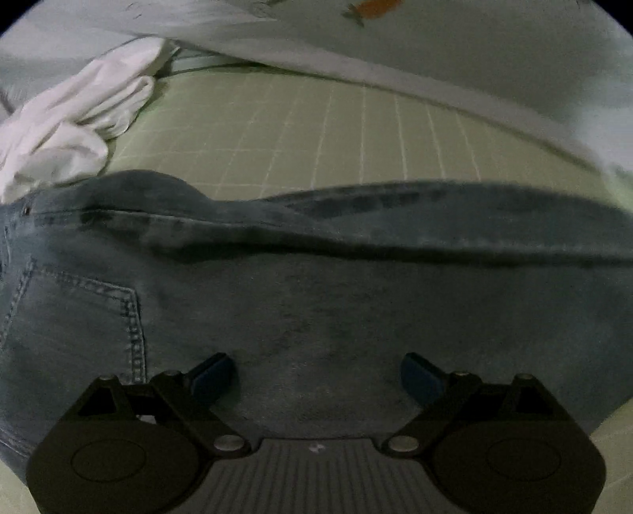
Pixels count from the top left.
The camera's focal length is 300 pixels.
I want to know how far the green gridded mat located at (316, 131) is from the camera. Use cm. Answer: roughly 26.3cm
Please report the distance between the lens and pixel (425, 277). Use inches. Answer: roughly 6.6in
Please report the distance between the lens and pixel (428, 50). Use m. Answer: roughly 0.248m
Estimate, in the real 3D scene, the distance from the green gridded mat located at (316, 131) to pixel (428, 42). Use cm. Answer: roughly 18.3cm
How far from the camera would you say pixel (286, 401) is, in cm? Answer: roughly 13.6cm
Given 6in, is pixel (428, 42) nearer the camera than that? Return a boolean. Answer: false
